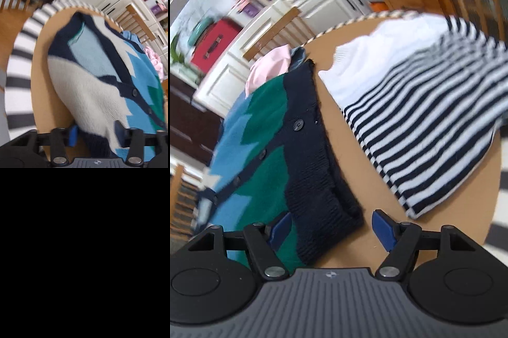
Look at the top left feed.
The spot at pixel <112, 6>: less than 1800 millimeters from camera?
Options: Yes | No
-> Yes
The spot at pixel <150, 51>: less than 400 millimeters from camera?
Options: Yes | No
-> No
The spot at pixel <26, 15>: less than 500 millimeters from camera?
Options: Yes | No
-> No
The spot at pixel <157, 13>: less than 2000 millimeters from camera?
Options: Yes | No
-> Yes
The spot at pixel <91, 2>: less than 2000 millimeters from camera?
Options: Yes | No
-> Yes
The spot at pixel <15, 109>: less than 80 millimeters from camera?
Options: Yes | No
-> No
